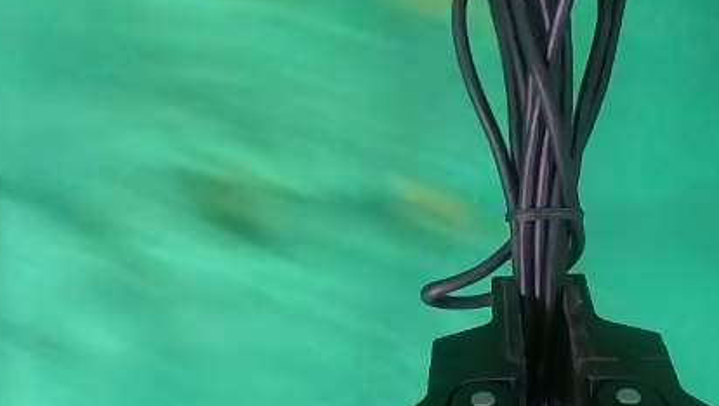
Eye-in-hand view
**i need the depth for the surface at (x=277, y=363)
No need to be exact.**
around 231 mm

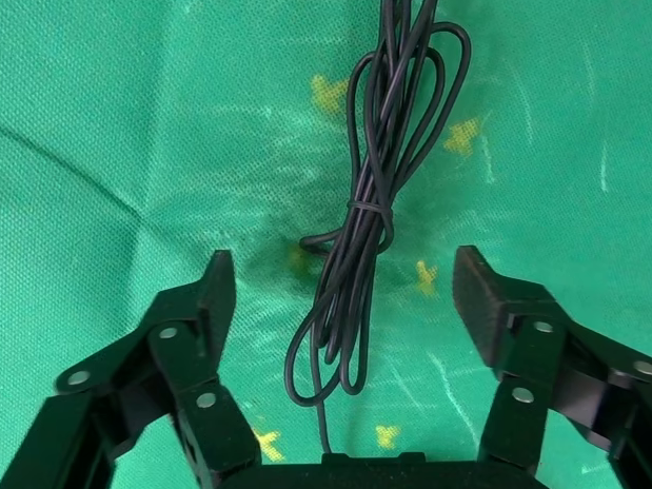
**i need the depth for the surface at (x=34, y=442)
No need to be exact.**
around 79 mm

